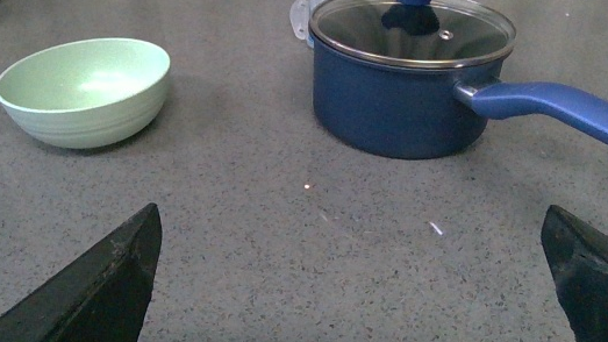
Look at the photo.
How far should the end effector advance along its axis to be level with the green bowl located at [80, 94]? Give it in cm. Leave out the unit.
30.6
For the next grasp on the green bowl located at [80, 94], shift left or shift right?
left
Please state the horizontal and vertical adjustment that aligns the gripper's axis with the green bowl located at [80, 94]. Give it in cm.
21.9 to the left, then 13.2 down
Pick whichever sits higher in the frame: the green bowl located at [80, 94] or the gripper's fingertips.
the green bowl located at [80, 94]
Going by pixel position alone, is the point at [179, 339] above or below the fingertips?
below
